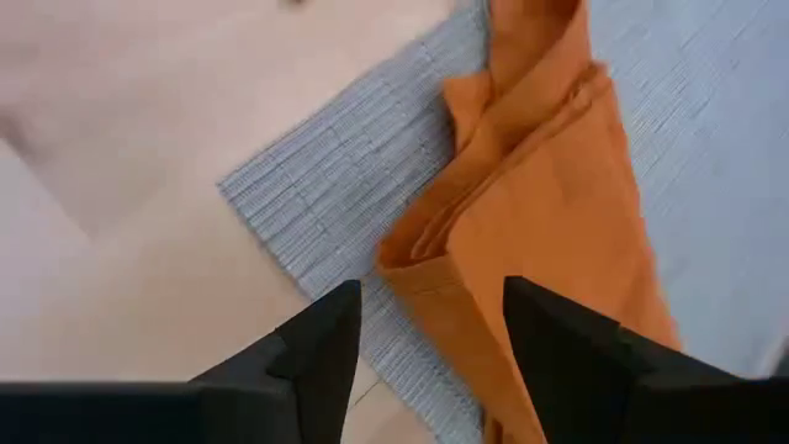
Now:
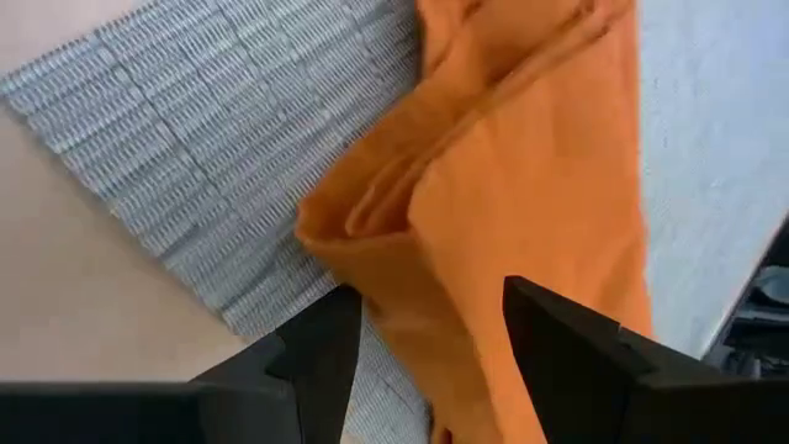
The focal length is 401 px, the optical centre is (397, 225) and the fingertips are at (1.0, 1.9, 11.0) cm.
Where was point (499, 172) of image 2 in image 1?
[516, 213]
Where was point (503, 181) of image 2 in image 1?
[519, 220]
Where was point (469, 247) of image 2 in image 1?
[497, 267]
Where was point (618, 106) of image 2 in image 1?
[611, 164]
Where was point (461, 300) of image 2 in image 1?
[485, 309]
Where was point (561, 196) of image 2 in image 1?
[569, 230]
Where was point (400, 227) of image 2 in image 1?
[439, 254]
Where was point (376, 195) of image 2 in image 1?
[428, 234]
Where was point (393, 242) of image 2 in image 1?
[435, 265]
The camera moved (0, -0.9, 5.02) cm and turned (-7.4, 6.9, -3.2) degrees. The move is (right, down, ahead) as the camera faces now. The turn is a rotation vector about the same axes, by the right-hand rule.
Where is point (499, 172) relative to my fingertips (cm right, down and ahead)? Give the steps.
Same point in image 1: (516, 213)
Lens distortion: small
Corrected for the turn = (516, 213) rotated by (7.4, -6.9, 3.2) degrees = (468, 167)
Shift in x = 468 - 499 = -31 px
Pixels from centre = 468 - 397 = 71 px
Depth = (focal length * move right - pixels from centre * move ahead) / shift = (401 * 0 - 71 * 5.02) / (-31) = (0 - 356.42) / (-31) = -356.42 / (-31) = 11.5 cm
Right of the camera = (x - centre x) * depth / focal length = (499 - 397) * 11.5 / 401 = 2.9 cm
Down from the camera = (y - centre y) * depth / focal length = (172 - 225) * 11.5 / 401 = -1.5 cm
Offset = (right, down, depth) - fingertips = (2.9, -1.5, 11.5) - (1.0, 1.9, 11.0) = (1.9, -3.4, 0.5) cm
Between the fingers? no
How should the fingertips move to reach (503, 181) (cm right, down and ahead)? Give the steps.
Same point in image 1: (519, 220)
Lens distortion: small
Corrected for the turn = (519, 220) rotated by (7.4, -6.9, 3.2) degrees = (470, 174)
Shift in x = 470 - 503 = -33 px
Pixels from centre = 470 - 397 = 73 px
Depth = (focal length * move right - pixels from centre * move ahead) / shift = (401 * 0 - 73 * 5.02) / (-33) = (0 - 366.46) / (-33) = -366.46 / (-33) = 11.1 cm
Right of the camera = (x - centre x) * depth / focal length = (503 - 397) * 11.1 / 401 = 2.9 cm
Down from the camera = (y - centre y) * depth / focal length = (181 - 225) * 11.1 / 401 = -1.2 cm
Offset = (right, down, depth) - fingertips = (2.9, -1.2, 11.1) - (1.0, 1.9, 11.0) = (1.9, -3.1, 0.1) cm
Between the fingers? no
